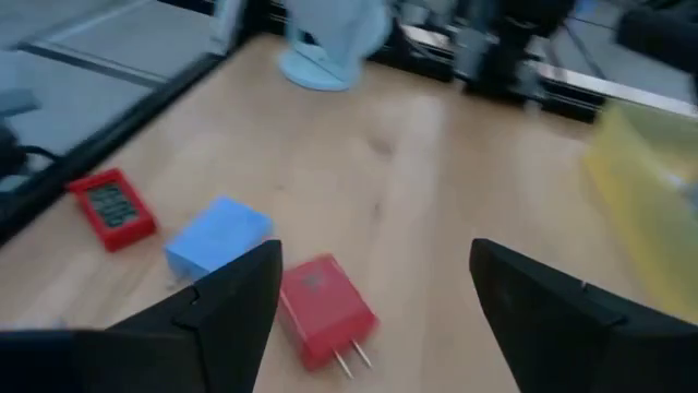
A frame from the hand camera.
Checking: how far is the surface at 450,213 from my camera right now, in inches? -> 12.8 inches
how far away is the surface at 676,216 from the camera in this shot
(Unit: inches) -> 11.2 inches
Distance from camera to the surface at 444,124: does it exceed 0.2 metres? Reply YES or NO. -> YES
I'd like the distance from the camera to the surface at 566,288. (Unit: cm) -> 7.1 centimetres
